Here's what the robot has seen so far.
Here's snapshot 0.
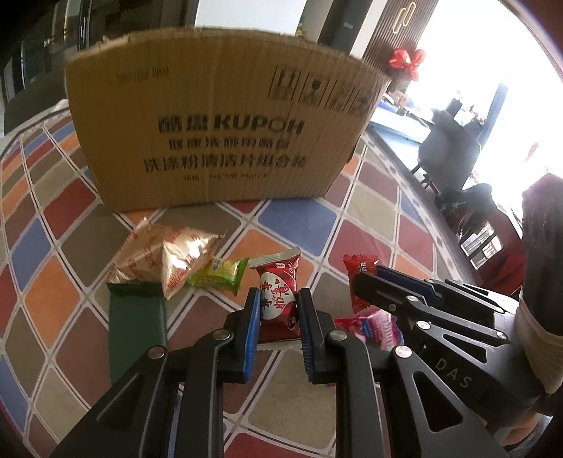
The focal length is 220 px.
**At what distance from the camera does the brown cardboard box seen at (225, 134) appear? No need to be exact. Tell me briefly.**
Maybe 13 cm.

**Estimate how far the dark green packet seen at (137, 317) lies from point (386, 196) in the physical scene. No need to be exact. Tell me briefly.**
About 32 cm apart.

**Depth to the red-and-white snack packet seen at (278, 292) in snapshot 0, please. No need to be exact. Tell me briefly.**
Its depth is about 12 cm.

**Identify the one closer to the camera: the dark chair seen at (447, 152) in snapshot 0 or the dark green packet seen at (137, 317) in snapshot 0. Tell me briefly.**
The dark green packet is in front.

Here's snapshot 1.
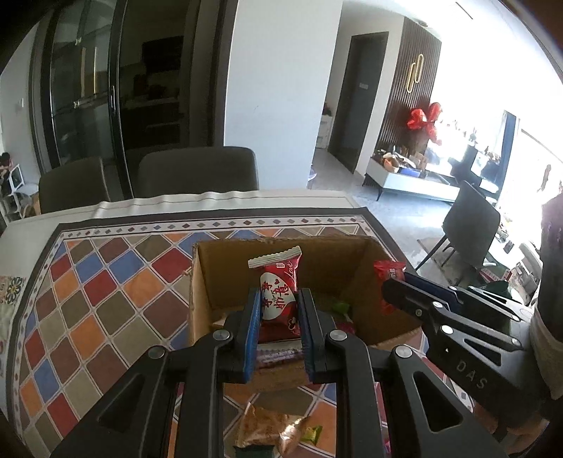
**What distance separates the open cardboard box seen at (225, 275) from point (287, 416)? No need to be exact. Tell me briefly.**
About 20 cm apart.

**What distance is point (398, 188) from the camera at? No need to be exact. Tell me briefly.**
That's 217 cm.

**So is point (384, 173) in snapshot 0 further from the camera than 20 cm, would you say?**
yes

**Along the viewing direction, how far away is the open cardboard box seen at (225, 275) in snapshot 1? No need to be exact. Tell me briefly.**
27 cm, roughly.

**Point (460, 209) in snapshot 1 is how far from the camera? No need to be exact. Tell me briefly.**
Its depth is about 100 cm.

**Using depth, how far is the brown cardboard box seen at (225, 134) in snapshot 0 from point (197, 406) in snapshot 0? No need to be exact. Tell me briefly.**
About 15 cm, straight-line.

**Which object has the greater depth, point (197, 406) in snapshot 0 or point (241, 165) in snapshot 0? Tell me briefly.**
Point (241, 165) in snapshot 0 is deeper.

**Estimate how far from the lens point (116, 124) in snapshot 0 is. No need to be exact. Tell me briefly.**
Estimated at 10 cm.

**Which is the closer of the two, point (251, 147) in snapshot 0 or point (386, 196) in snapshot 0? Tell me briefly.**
Point (251, 147) in snapshot 0.

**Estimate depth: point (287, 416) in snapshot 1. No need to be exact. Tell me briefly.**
About 20 cm.

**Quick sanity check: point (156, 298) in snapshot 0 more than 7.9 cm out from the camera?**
yes

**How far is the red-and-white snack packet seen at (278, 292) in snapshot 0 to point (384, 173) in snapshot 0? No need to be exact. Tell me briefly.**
Around 30 cm.

